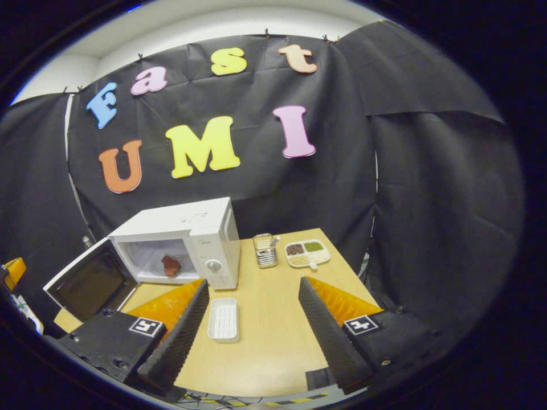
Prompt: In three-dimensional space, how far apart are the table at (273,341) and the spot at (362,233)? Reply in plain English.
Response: distance from the table at (273,341) to the spot at (362,233) is roughly 94.9 cm

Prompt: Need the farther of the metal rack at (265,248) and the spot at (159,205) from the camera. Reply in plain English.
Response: In terms of distance to the camera, between the metal rack at (265,248) and the spot at (159,205) the larger belongs to the spot at (159,205).

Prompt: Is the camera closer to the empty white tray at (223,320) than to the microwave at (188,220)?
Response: Yes

